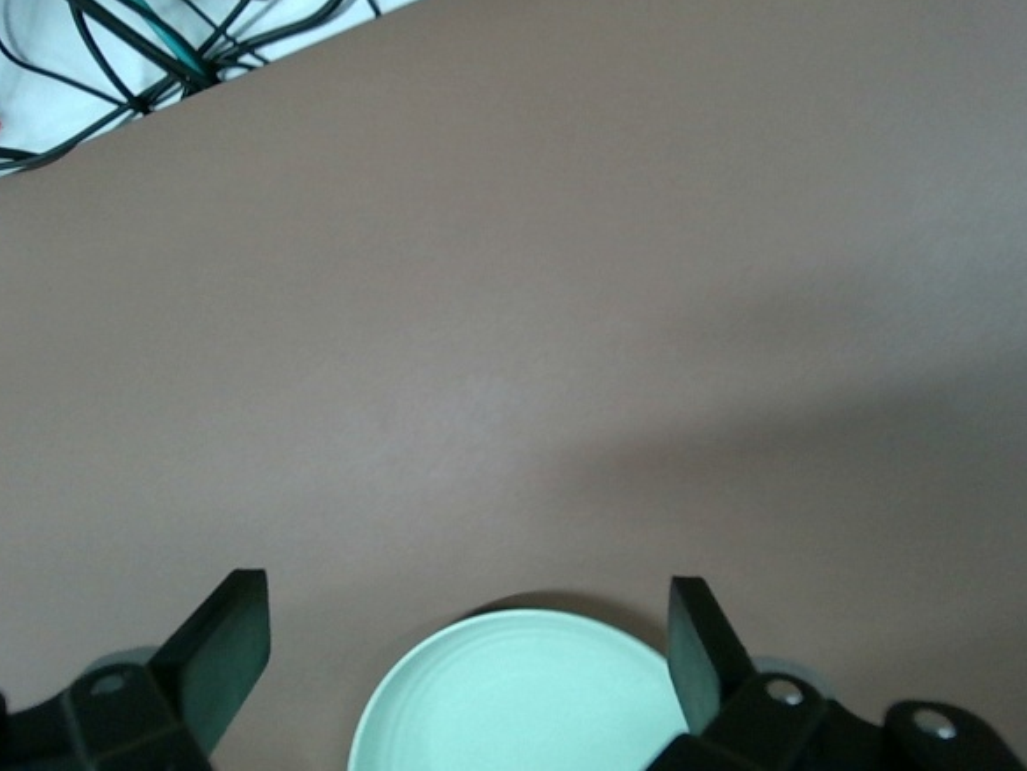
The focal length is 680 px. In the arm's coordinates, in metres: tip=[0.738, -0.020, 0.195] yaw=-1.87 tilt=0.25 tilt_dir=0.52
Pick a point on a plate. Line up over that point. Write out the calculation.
Plate: pixel (509, 691)
Spot straight below the gripper: (562, 504)
Offset right in the image ≈ -0.030 m
Offset up in the image ≈ -0.097 m
Image right, in the arm's axes = (cos(yaw), sin(yaw)) = (cos(-1.87), sin(-1.87)) = (-0.295, -0.956)
Image up, in the arm's axes = (-sin(yaw), cos(yaw)) = (0.956, -0.295)
Move = offset right × image right + offset up × image up = -0.030 × (-0.295, -0.956) + (-0.097) × (0.956, -0.295) = (-0.084, 0.057) m
New position = tip + move = (0.738, -0.020) + (-0.084, 0.057) = (0.654, 0.037) m
Distance to move = √((-0.084)² + 0.057²) = 0.102 m
Lined up before moving (within 0.02 m)? 0.102 ≥ 0.02, so no
